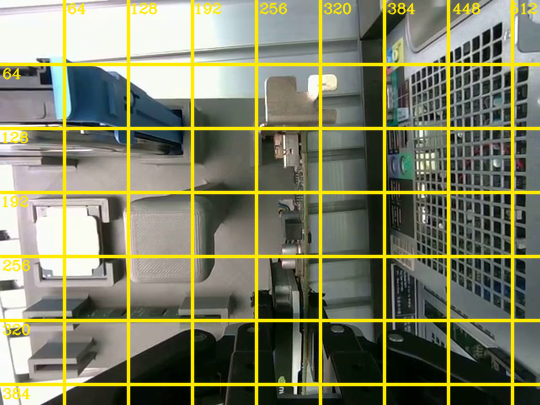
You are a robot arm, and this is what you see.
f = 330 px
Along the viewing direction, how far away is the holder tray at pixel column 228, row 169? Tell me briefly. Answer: Depth: 24.7 cm.
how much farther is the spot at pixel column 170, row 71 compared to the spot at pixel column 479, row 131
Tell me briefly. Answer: Around 10.7 cm deeper.
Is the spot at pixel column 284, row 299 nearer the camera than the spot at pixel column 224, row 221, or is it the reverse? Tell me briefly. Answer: That would be the spot at pixel column 284, row 299.
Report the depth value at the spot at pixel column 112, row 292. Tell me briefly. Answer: It's roughly 25.5 cm from the lens.
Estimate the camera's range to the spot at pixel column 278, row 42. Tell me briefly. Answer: Somewhere near 24.2 cm.
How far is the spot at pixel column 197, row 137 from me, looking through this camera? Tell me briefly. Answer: Roughly 22.2 cm from the viewpoint.
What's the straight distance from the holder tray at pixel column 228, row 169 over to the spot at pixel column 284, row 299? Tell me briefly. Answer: They're about 13.4 cm apart.
